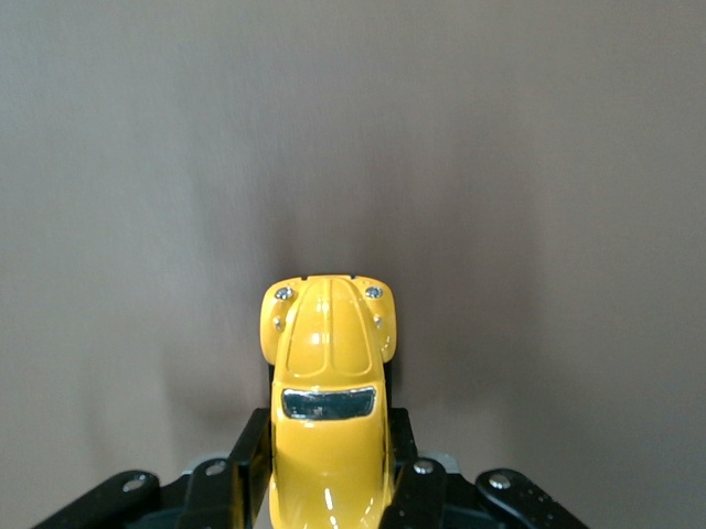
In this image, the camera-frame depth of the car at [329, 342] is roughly 138 mm.
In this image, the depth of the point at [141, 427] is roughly 161 mm.
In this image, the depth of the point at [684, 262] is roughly 181 mm.
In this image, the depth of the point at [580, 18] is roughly 168 mm.
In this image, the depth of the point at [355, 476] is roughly 134 mm.
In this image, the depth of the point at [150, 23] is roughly 151 mm.
